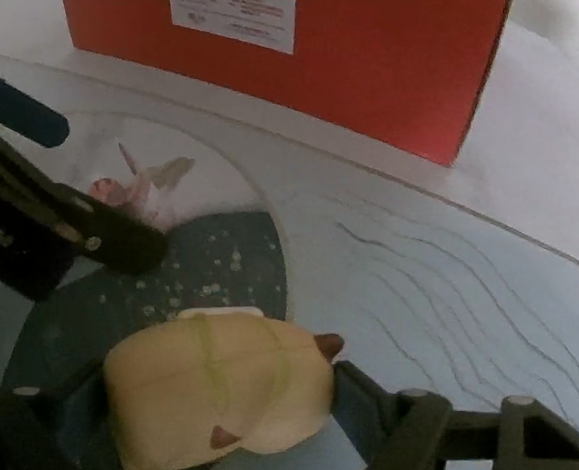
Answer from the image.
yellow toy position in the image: 221,398
